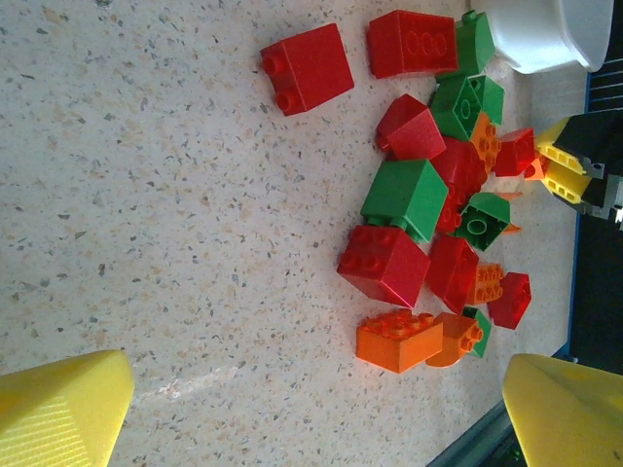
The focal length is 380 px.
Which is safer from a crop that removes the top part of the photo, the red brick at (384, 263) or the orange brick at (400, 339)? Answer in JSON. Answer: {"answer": "the orange brick"}
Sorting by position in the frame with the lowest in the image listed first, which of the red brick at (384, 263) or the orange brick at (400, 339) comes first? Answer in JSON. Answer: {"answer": "the orange brick"}
